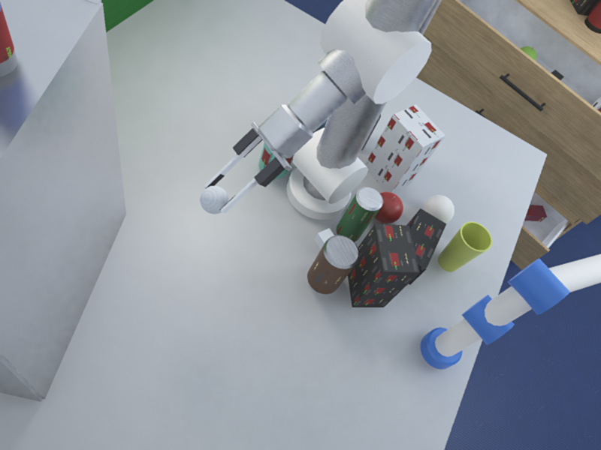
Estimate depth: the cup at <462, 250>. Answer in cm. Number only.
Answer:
96.3
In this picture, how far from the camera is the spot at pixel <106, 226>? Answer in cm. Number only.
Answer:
82.0
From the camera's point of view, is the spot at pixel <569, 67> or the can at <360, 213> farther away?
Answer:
spot at pixel <569, 67>
